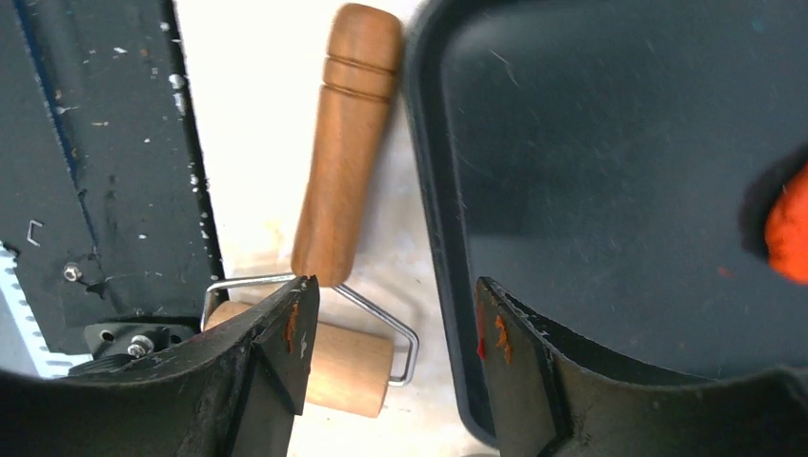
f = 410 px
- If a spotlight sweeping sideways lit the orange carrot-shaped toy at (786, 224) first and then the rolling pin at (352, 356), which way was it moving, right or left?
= left
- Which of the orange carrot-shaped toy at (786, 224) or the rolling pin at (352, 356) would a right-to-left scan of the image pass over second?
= the rolling pin
